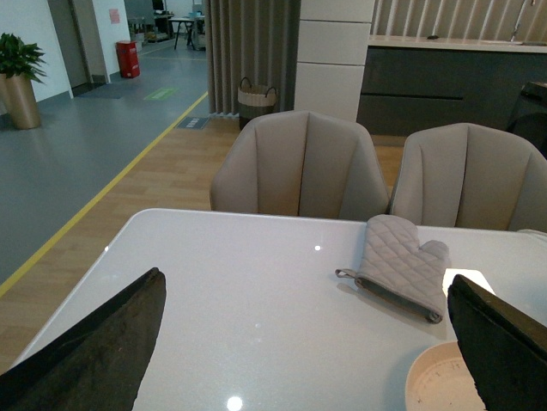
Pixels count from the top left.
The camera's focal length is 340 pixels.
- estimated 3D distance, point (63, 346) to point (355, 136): 84.3 cm.
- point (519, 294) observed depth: 57.9 cm.
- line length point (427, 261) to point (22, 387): 63.7 cm.
